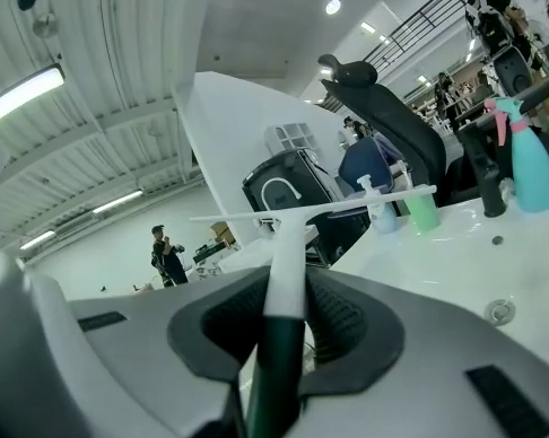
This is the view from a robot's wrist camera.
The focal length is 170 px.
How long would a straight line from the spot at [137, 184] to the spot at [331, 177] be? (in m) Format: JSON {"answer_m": 3.768}
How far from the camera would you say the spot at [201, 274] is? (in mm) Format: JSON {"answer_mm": 1507}
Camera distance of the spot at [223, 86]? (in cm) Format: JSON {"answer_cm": 255.1}
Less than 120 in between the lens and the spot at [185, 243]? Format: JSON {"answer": false}
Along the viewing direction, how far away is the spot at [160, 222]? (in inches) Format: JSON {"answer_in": 152.4}
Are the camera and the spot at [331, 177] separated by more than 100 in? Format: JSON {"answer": false}
